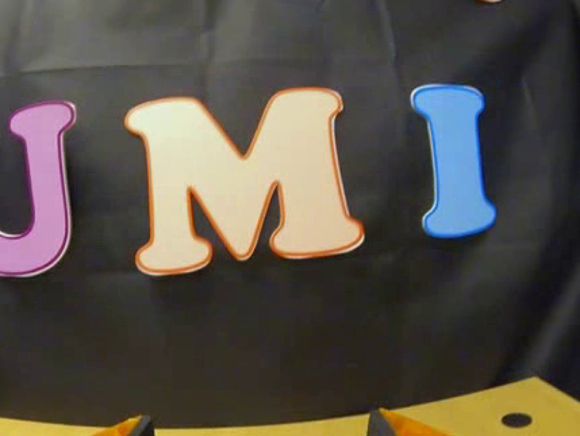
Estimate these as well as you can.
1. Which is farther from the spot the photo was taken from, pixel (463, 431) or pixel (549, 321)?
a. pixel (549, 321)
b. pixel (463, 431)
a
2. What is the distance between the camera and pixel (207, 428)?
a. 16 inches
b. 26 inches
b
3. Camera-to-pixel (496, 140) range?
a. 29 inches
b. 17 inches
a
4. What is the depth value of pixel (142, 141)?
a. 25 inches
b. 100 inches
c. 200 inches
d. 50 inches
a
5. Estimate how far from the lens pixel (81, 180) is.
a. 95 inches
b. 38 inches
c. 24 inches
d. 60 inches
c
